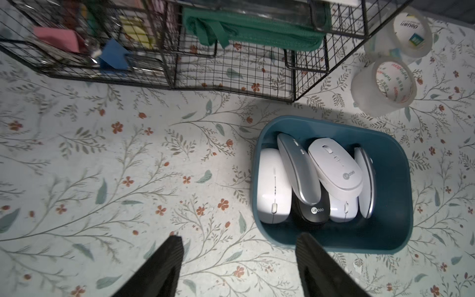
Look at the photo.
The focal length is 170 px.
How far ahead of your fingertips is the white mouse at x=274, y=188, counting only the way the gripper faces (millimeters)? Something like 133 millimeters.
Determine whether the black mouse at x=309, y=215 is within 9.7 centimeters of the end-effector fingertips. no
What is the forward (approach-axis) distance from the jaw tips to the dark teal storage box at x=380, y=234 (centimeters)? 11.4 centimeters along the approach axis.
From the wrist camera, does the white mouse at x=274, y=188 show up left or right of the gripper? Right, judging by the image.
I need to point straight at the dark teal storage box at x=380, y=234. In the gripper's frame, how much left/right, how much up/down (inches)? The alignment correction needed for the dark teal storage box at x=380, y=234 in the gripper frame is 8.9 inches to the right and 5.6 inches down.
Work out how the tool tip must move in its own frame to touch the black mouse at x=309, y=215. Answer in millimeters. Using the gripper's own axes, the move from the fingertips to the black mouse at x=309, y=215 is 109 millimeters to the right, 111 millimeters down and 119 millimeters forward.
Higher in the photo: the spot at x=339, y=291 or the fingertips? In the photo, the fingertips appear higher than the spot at x=339, y=291.
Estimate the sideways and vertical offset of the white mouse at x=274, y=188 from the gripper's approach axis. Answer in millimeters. The sideways and vertical offset from the gripper's axis to the white mouse at x=274, y=188 is 56 millimeters to the right and 73 millimeters down.
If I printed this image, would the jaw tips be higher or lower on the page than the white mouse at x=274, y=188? In the image, the jaw tips appear lower than the white mouse at x=274, y=188.
